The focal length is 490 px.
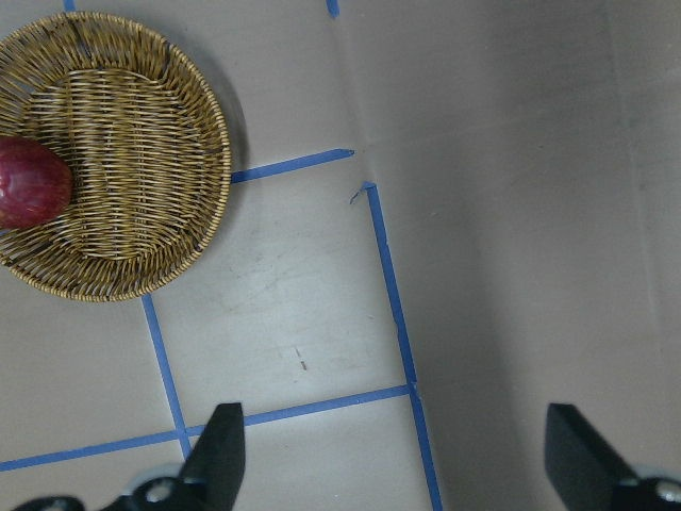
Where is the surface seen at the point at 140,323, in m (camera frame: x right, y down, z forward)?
(-0.199, 0.065, 0.486)

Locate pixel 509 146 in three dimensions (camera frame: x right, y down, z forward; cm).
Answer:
(15.2, -10.2, 45.4)

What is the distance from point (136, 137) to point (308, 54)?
0.580ft

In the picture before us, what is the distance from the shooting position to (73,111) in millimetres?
458

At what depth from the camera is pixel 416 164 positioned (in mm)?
459

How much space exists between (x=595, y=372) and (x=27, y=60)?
599 millimetres

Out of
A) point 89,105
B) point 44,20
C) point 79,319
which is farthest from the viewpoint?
point 79,319

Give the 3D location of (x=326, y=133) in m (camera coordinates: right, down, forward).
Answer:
(-0.016, -0.115, 0.459)

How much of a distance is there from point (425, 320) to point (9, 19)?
1.588 ft

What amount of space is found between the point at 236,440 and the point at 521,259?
15.14 inches

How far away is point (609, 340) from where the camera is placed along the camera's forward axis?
47.2cm

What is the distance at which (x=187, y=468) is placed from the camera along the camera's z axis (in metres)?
0.11

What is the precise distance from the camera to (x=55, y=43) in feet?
1.42

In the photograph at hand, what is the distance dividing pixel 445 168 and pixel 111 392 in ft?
1.30

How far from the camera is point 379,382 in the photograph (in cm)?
48.5

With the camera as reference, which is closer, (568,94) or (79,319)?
(568,94)

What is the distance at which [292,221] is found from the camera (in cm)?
47.0

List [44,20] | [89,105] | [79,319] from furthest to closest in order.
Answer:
[79,319] → [89,105] → [44,20]

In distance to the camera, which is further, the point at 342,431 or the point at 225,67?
the point at 342,431

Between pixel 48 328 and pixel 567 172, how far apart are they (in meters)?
0.52

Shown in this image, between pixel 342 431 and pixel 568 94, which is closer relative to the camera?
pixel 568 94

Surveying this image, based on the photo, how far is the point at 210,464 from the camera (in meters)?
0.12

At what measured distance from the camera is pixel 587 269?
1.525ft
